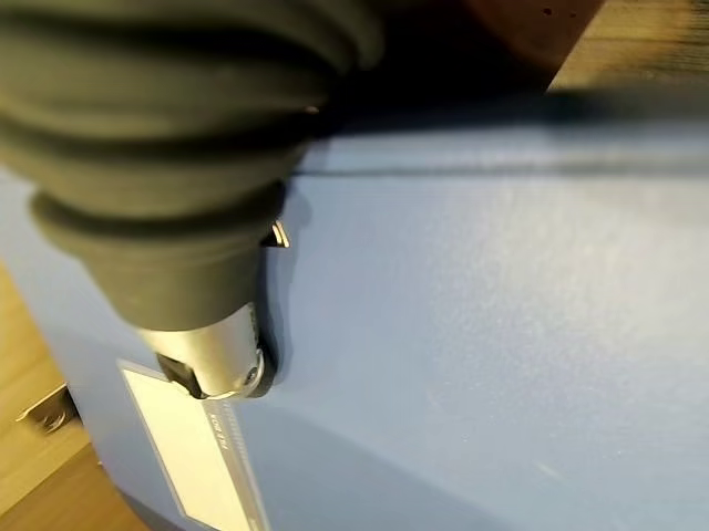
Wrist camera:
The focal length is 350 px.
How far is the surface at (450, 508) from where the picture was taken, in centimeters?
Approx. 9.7 cm.
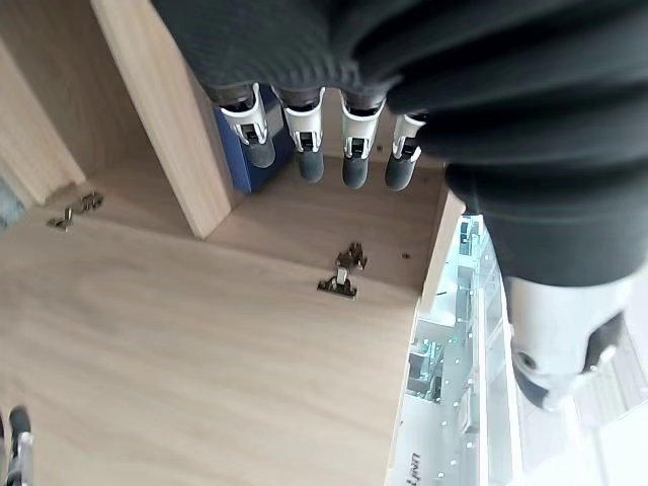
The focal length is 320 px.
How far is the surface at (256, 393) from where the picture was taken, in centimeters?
Approx. 37.8 cm.
